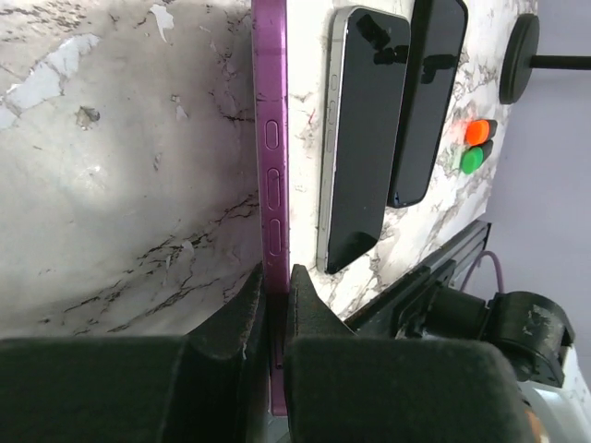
Measured from the camera, the table seen at (x=139, y=185) is 11.6 cm away.
Comparing how far the red button seen at (x=477, y=132) and the dark phone seen at (x=429, y=92) are from the camera, the nearer is the dark phone.
The distance separating the red button seen at (x=477, y=132) and point (x=236, y=200) is roughly 34.3 cm.
Comparing how far the silver-edged phone seen at (x=362, y=138) and the purple phone seen at (x=274, y=138) are from the camera, the nearer is the purple phone.
The depth at the green button seen at (x=471, y=160) is 41.0 cm.
